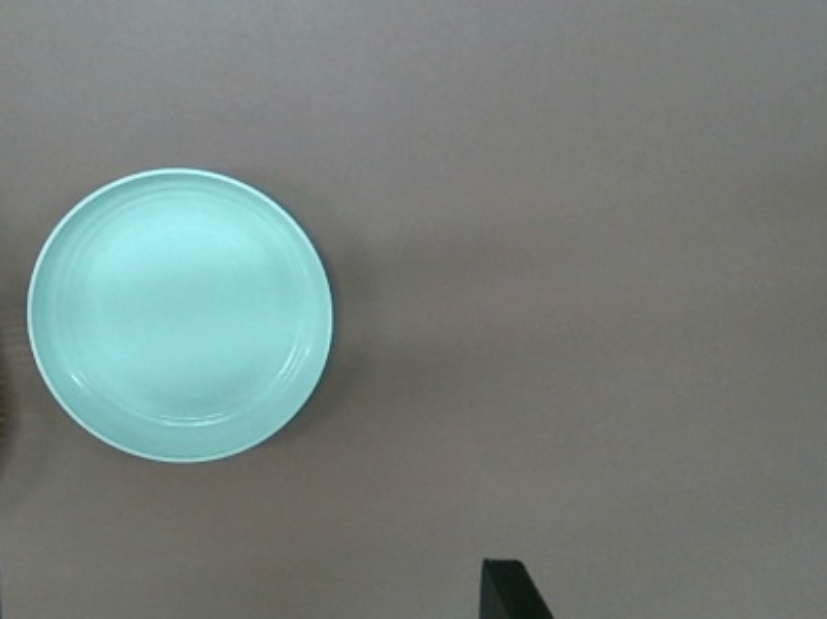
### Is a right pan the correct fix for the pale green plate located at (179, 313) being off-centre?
no

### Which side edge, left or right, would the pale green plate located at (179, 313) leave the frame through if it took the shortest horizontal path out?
left

